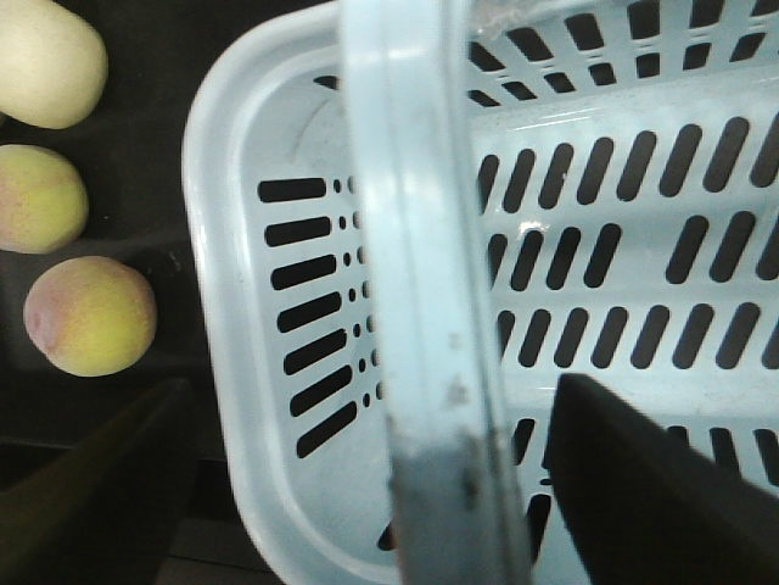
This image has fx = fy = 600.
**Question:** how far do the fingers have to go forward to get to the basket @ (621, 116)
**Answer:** 0.178 m

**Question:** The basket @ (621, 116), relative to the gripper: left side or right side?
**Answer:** right

